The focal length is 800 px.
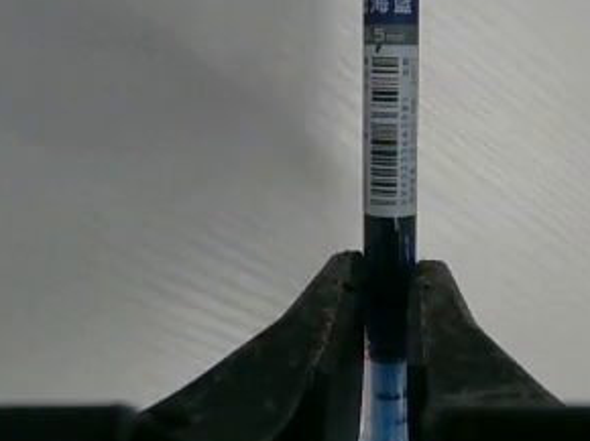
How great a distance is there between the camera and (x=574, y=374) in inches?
8.20

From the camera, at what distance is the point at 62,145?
0.174 m

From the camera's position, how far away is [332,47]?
17.3cm

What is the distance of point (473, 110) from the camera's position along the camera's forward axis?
181mm

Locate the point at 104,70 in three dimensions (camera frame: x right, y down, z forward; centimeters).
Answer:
(-3.8, -3.1, 17.0)

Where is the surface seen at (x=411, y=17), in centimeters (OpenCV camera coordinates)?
(1.9, -3.3, 12.9)

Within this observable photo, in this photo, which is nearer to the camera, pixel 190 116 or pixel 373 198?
pixel 373 198

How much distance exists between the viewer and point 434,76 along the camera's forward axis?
0.579 ft

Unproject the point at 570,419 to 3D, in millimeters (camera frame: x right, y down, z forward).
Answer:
(12, 9, 33)

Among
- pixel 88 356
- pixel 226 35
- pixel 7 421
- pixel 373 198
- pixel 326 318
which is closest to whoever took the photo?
pixel 7 421

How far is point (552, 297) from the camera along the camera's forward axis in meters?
0.200

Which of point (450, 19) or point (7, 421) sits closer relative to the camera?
point (7, 421)

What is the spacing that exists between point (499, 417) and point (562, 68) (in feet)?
0.529

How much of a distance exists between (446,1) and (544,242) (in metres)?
0.066

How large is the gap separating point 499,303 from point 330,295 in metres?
0.090

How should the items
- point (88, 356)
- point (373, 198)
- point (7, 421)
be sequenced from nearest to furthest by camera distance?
point (7, 421) → point (373, 198) → point (88, 356)

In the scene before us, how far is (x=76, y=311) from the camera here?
7.38 inches

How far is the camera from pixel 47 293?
18.5 cm

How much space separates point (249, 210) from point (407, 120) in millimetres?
60

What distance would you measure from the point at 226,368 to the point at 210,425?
0.019 m

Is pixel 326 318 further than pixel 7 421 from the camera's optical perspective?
Yes

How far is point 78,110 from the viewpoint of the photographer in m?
0.172
